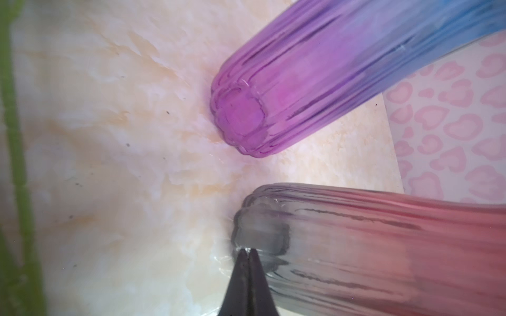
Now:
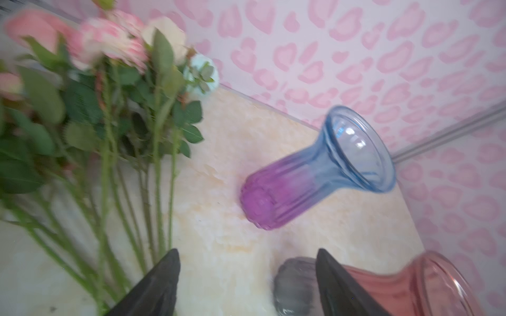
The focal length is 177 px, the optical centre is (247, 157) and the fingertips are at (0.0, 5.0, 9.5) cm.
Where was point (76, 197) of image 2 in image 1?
out of view
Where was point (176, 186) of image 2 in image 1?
[54, 66]
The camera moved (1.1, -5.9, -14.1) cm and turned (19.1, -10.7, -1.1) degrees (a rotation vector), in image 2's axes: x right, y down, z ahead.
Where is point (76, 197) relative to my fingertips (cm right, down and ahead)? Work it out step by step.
Same point in image 1: out of view, so can't triangulate
Estimated depth ~ 21.4 cm
Right of the camera ~ -20.7 cm
Down from the camera ~ 4.5 cm
Offset = (right, down, depth) - fingertips = (-20.7, 4.5, 21.4) - (0.0, 5.0, 9.5) = (-20.7, -0.5, 11.9) cm
Between the fingers? no
